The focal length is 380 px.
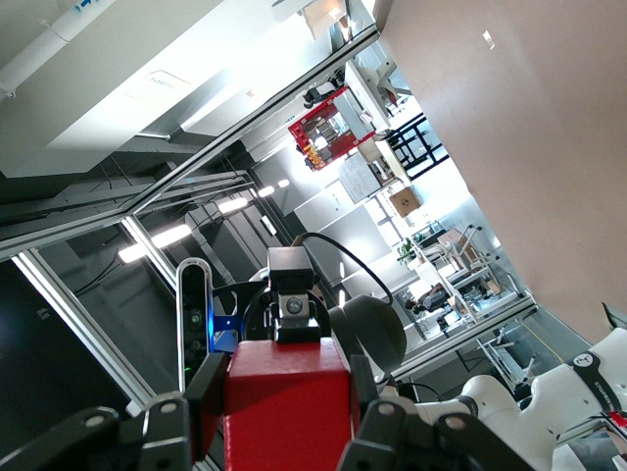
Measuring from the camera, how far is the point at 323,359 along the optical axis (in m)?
0.155

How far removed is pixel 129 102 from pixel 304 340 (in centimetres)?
298.2

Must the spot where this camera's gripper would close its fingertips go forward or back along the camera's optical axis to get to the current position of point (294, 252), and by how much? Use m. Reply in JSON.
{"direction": "forward", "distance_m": 0.065}

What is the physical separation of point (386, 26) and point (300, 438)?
1.267 m

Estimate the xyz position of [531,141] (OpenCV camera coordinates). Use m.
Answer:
(0.420, -0.185, 0.732)

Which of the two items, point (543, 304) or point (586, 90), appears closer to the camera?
point (586, 90)

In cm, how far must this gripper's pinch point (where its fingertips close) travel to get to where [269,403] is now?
2.3

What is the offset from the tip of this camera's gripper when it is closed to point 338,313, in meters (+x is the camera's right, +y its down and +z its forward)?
(0.034, 0.020, 0.234)

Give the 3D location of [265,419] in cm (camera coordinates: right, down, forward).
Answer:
(-1.9, 6.9, 14.2)

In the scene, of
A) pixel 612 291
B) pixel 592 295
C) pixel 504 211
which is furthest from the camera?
pixel 504 211

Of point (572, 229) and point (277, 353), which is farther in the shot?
point (572, 229)

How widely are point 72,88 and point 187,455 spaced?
2.996 metres

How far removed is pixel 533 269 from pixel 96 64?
8.884 ft

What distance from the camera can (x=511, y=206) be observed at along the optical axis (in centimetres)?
105.2

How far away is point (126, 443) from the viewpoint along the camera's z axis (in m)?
0.104

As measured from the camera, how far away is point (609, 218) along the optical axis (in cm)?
63.2

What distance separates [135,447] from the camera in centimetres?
10.3

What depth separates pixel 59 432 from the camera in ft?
0.328

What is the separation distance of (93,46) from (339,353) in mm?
2931

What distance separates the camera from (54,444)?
9.5 cm

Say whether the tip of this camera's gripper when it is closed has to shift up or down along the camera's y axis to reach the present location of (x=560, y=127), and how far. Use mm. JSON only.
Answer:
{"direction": "up", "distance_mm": 238}

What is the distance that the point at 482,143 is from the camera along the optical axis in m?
0.980

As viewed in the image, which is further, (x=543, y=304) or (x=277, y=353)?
(x=543, y=304)

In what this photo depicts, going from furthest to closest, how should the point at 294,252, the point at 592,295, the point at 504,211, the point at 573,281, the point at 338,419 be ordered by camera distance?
the point at 504,211 → the point at 573,281 → the point at 592,295 → the point at 294,252 → the point at 338,419

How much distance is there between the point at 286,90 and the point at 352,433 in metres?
1.523

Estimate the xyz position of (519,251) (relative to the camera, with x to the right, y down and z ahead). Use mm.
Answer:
(663, 48, 1228)

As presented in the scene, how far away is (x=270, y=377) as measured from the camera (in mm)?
143
